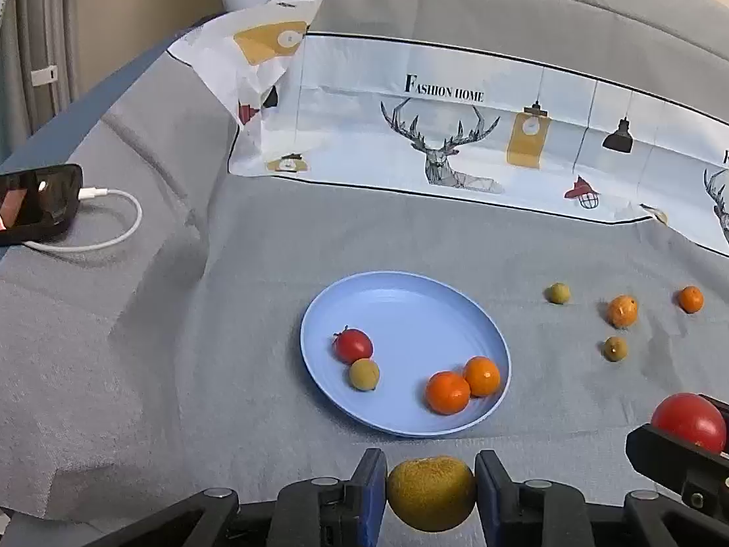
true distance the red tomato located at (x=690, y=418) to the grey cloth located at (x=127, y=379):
28.4 cm
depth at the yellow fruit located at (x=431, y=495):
12.8 cm
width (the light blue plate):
19.3 cm
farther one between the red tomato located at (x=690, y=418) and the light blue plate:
the light blue plate
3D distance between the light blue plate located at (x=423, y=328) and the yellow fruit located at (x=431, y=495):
35.6 cm
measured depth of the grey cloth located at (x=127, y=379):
24.6 cm
